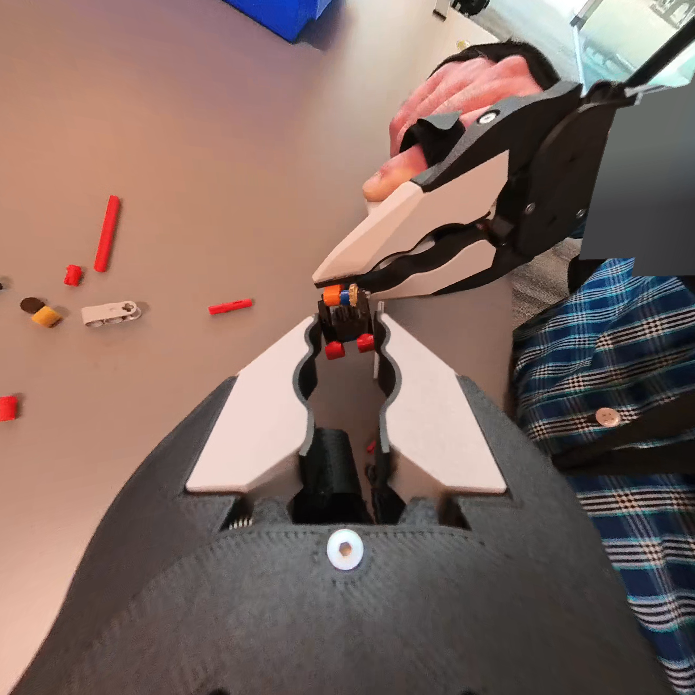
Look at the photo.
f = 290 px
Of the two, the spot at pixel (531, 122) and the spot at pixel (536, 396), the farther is the spot at pixel (536, 396).
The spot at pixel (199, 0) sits 24cm from the camera.
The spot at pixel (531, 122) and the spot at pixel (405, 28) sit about 34cm from each other.
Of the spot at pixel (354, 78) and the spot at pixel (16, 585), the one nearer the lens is the spot at pixel (16, 585).
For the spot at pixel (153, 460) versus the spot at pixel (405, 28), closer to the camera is the spot at pixel (153, 460).
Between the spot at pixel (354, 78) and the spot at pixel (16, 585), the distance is 40cm.
